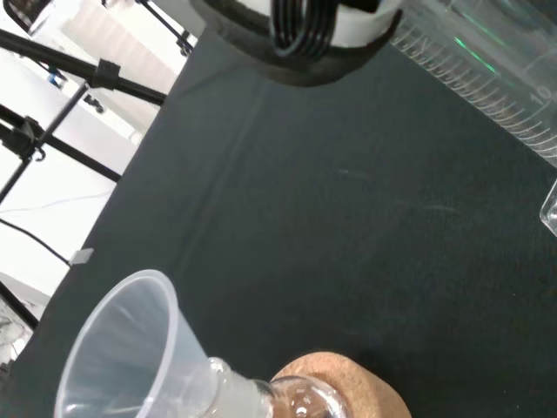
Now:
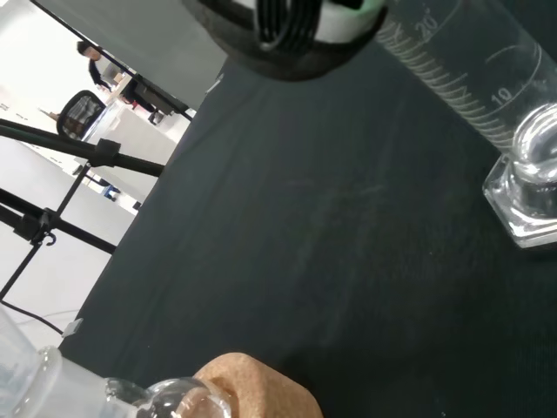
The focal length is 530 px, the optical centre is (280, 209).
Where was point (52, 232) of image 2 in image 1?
[42, 147]
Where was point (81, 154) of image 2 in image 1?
[79, 74]
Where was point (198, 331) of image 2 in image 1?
[251, 299]
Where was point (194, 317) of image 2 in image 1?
[243, 284]
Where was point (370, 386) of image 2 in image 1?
[455, 396]
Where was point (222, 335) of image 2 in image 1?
[281, 311]
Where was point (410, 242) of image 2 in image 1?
[488, 274]
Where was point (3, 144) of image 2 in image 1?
out of view
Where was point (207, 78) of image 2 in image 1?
out of view
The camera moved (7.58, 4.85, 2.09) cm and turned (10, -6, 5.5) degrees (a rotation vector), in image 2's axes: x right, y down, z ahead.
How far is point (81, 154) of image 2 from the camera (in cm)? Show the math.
In image 1: (79, 74)
Lens distortion: small
Without the rotation = (79, 74) rotated by (-10, 6, -5.5) degrees = (138, 188)
Shift in x = 138 − 81 = 57 px
Pixels from centre = 138 − 280 = -142 px
Depth = (focal length × move right − pixels from centre × move ahead) / shift = (530 × 7.58 − (-142) × 2.09) / 57 = (4017.4 − (-296.78)) / 57 = 4314.18 / 57 = 75.7 cm
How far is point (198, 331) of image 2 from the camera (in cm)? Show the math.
In image 1: (251, 299)
Lens distortion: small
Without the rotation = (251, 299) rotated by (-10, 6, -5.5) degrees = (320, 398)
Shift in x = 320 − 198 = 122 px
Pixels from centre = 320 − 280 = 40 px
Depth = (focal length × move right − pixels from centre × move ahead) / shift = (530 × 7.58 − 40 × 2.09) / 122 = (4017.4 − 83.6) / 122 = 3933.8 / 122 = 32.2 cm
